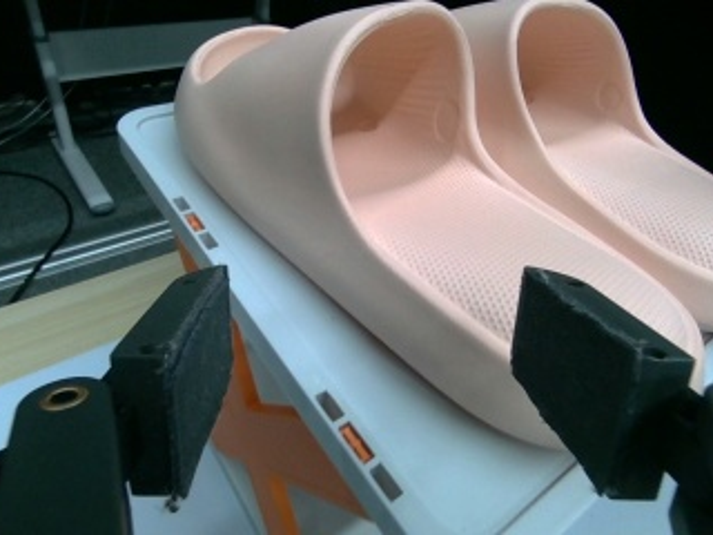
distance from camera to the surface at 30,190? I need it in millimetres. approx. 1444 millimetres
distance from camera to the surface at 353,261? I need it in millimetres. approx. 156 millimetres
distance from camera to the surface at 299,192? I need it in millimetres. approx. 167 millimetres
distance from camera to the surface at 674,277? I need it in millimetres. approx. 179 millimetres
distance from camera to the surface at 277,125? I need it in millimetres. approx. 172 millimetres
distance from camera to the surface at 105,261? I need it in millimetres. approx. 1291 millimetres
